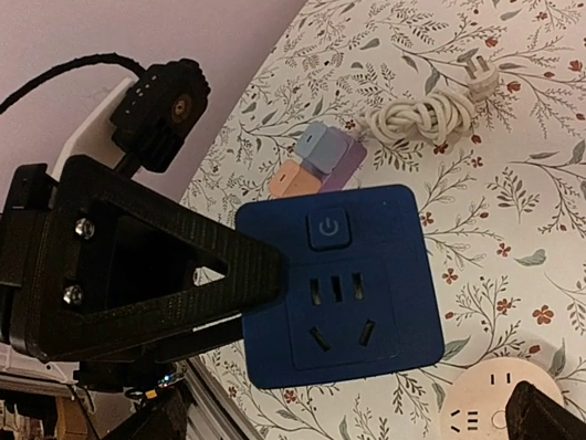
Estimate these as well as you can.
Tell me the horizontal and vertical moves to align the end effector with the power button at 330,231. 0.005 meters to the left and 0.036 meters up.
Find the left/right offset of the blue cube socket at 356,314 relative to the tips of the gripper. It's 0.003 meters to the right.
How far away along the pointing direction is the white plug at 484,79 from the gripper fingertips? The white plug at 484,79 is 0.287 meters ahead.
